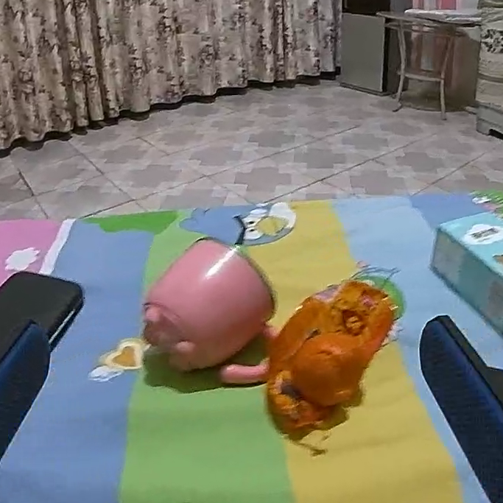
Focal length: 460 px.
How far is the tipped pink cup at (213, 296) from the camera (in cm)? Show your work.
Physical size ~ 8.4 cm
Edges: (196, 369), (226, 245)
Size in pixels = sqrt((226 - 196)**2 + (369 - 245)**2) = 128 px
Distance from the camera = focal length * physical size / size in pixels = 460 * 8.4 / 128 = 30.2 cm
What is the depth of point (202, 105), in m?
2.60
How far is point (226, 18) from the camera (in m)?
2.52
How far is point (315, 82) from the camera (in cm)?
298.5
